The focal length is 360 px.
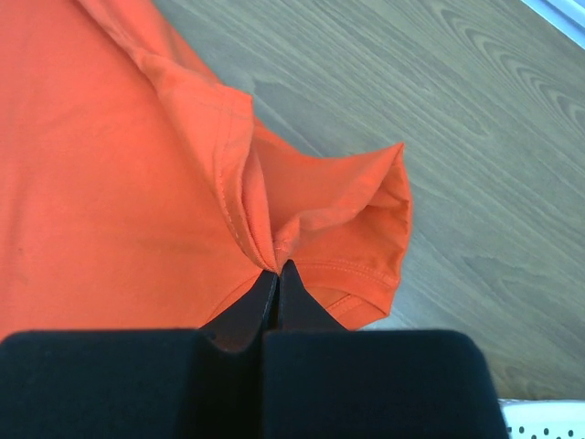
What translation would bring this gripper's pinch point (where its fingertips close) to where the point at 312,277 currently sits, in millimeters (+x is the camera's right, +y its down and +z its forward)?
(20, 26, 145)

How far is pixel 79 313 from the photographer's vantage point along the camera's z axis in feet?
0.94

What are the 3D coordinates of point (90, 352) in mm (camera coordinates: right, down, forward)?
(-19, 12, 33)

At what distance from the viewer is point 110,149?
302mm

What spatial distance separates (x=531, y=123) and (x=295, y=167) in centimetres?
23.1

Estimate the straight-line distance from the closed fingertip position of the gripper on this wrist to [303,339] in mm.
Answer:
116

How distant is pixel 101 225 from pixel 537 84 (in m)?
0.42

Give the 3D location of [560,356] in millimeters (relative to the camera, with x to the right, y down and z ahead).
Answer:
(232, 117, 311)

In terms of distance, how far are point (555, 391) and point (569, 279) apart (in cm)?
9.8

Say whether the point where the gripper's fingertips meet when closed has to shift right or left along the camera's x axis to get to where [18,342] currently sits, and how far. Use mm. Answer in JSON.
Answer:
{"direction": "left", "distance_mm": 21}

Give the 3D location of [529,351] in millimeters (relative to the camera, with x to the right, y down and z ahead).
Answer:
(204, 112, 309)

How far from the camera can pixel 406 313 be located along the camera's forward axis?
305 millimetres

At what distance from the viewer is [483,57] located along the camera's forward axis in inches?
13.40

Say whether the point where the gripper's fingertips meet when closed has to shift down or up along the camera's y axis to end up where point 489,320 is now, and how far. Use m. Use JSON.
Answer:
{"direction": "down", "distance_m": 0.066}

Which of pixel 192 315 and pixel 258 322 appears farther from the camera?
pixel 192 315

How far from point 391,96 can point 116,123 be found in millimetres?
243

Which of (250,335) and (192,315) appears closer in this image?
(250,335)

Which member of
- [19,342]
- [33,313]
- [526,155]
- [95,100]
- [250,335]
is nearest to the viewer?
[19,342]

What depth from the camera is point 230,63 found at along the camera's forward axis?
321mm

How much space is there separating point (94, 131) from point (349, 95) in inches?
8.79

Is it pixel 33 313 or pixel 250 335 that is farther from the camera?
pixel 33 313

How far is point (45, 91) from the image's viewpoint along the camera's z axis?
1.000ft

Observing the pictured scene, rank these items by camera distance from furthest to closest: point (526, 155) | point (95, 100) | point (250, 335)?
point (526, 155)
point (95, 100)
point (250, 335)

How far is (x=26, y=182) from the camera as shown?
29.5 centimetres

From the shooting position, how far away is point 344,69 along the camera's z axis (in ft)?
1.08

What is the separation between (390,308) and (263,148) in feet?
0.55

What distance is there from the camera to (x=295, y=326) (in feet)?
0.27
